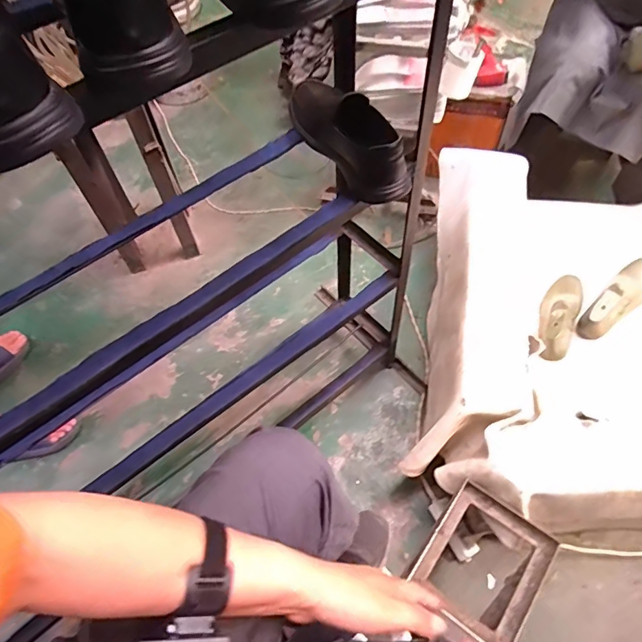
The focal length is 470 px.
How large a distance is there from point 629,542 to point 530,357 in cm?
53.9

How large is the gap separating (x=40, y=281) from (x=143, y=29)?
0.437 m

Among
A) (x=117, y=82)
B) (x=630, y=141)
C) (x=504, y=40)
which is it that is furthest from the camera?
(x=504, y=40)

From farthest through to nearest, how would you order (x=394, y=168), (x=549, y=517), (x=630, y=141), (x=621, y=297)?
1. (x=630, y=141)
2. (x=621, y=297)
3. (x=549, y=517)
4. (x=394, y=168)

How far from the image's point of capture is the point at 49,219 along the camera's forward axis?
1625mm

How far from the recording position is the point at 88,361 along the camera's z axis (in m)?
0.581

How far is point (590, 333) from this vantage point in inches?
42.62

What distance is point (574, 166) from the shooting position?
1.672 metres

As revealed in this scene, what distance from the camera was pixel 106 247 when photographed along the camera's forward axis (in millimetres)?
691

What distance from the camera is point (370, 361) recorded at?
1204 millimetres

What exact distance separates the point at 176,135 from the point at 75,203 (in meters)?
0.505

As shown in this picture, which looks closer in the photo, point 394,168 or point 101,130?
point 394,168

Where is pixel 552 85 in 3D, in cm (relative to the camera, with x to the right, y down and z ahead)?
(59.5, -60.6, 120.4)

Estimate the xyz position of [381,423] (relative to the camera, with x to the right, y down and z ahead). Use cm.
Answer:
(16.1, 27.1, 124.2)

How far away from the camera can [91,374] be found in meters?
0.569

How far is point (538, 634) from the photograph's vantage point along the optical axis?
0.990m

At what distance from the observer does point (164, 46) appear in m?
0.350

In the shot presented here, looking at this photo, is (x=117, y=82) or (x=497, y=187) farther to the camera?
(x=497, y=187)

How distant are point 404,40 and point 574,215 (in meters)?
0.630

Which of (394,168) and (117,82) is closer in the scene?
(117,82)

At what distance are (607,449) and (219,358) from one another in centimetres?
95.8

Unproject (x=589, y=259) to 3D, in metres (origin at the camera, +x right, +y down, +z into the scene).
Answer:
(0.686, -0.157, 1.195)

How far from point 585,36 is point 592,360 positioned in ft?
2.780
